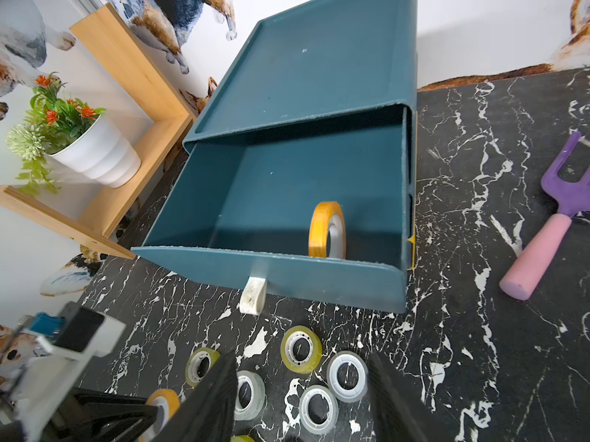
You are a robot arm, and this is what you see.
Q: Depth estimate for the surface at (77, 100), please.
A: About 51.2 centimetres
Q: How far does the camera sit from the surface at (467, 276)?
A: About 28.1 centimetres
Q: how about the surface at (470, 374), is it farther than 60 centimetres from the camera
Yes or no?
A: No
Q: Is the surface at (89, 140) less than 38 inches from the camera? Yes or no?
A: Yes
